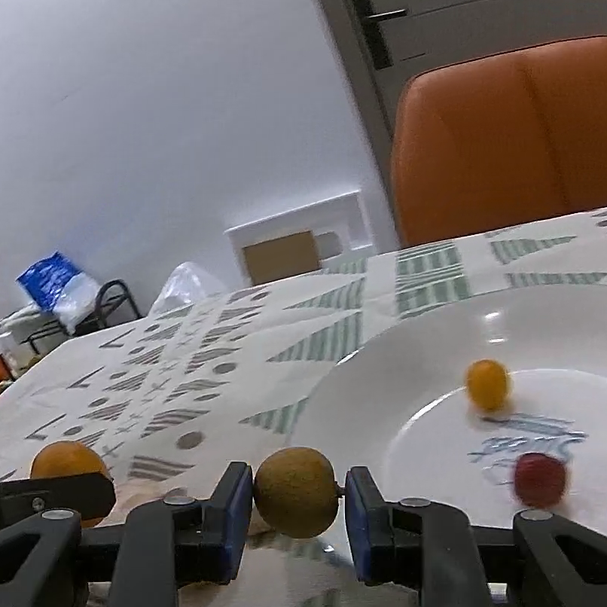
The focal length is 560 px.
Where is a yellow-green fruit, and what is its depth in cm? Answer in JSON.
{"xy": [292, 485], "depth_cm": 12.8}
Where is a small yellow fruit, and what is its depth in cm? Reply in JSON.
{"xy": [489, 383], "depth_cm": 27.0}
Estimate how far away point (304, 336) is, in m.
0.437
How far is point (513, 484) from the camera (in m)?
0.210
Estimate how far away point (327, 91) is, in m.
1.573
